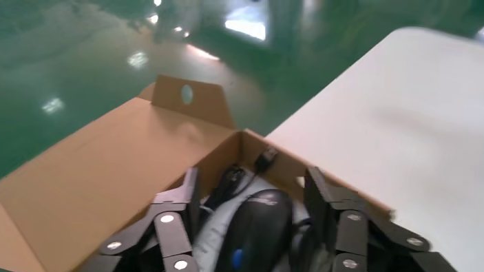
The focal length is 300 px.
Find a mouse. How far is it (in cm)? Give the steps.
Position in the image: (252, 237)
Opposite edges: (228, 227), (284, 251)
Apparent size = √((284 − 228)² + (251 − 227)²) = 61 px
Real size ≈ 5.6 cm
Depth = focal length × real size / apparent size = 300 × 5.6 / 61 = 27.5 cm
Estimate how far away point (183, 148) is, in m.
0.337
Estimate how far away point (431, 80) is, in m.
0.458
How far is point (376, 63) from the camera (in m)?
0.502
